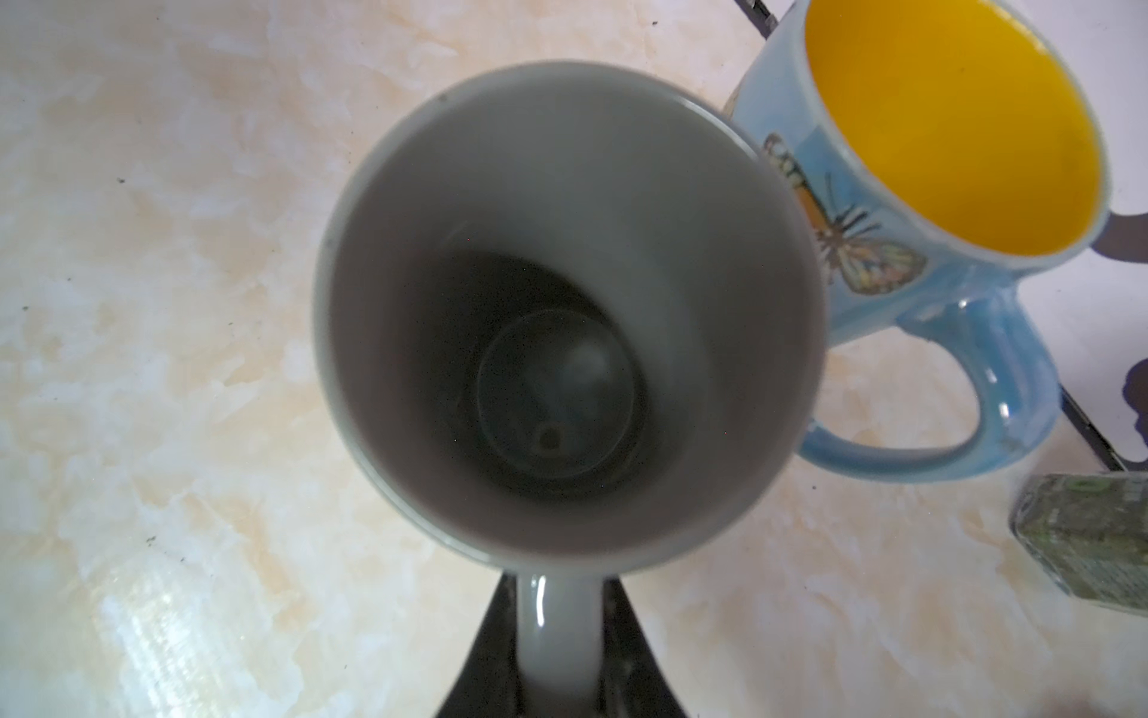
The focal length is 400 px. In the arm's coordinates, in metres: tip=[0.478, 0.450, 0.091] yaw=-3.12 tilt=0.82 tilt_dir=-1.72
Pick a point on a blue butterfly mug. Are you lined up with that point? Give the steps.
Blue butterfly mug: pixel (931, 157)
Spot straight below the gripper: (553, 570)
Offset right in the picture: about 0.112 m
Offset up in the picture: about 0.105 m
Picture right, in the arm's axes = (cos(yaw), sin(yaw)) = (cos(-3.12), sin(-3.12)) = (-1.000, -0.022)
Picture up, in the arm's axes = (-sin(yaw), cos(yaw)) = (0.022, -1.000)
Move = offset right * picture right + offset up * picture up = 0.112 * (-1.000, -0.022) + 0.105 * (0.022, -1.000) = (-0.110, -0.107) m
New position = tip + move = (0.478, 0.450) + (-0.110, -0.107) = (0.368, 0.343) m
Distance to move = sqrt((-0.110)^2 + (-0.107)^2) = 0.153 m
Lined up (within 0.02 m)? 0.153 >= 0.02, so no
